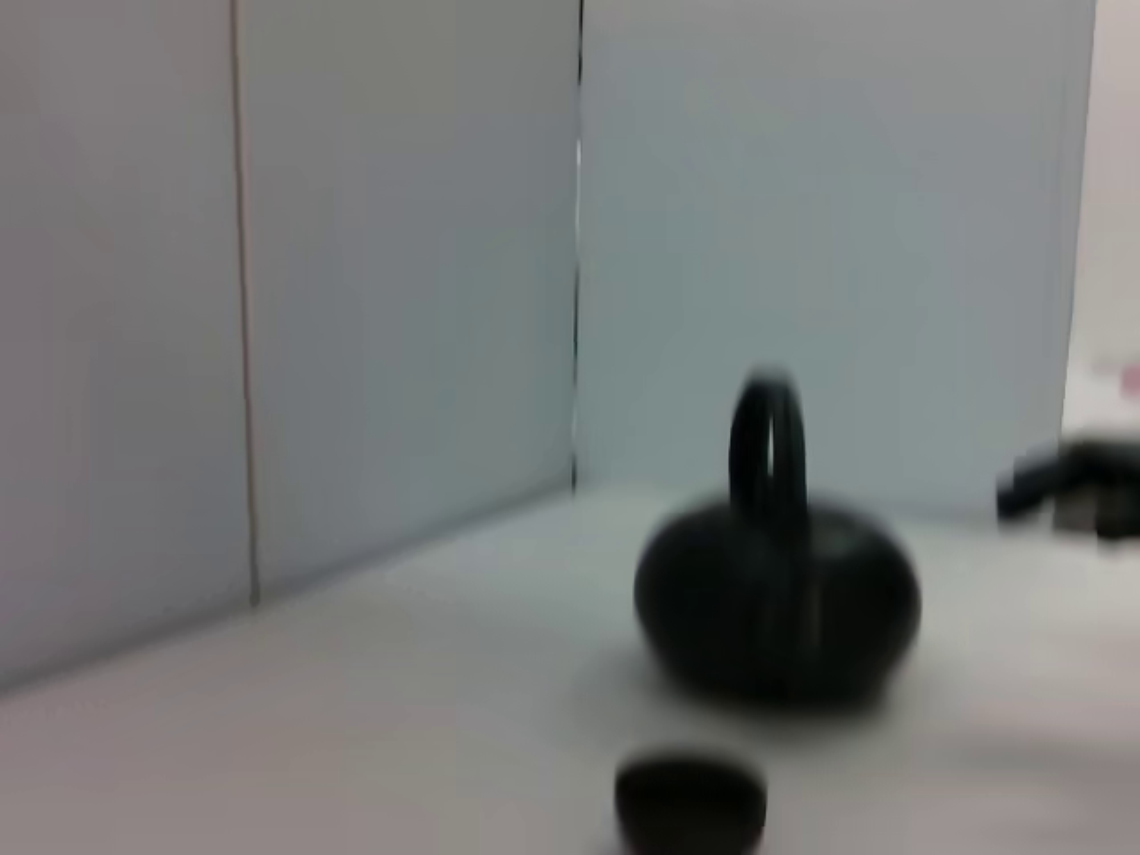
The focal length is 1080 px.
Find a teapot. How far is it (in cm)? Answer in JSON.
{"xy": [777, 602], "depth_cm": 45.1}
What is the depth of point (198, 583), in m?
0.61
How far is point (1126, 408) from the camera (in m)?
1.95
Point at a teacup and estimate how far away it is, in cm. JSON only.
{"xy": [690, 804], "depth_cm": 38.0}
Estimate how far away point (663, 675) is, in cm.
53.9
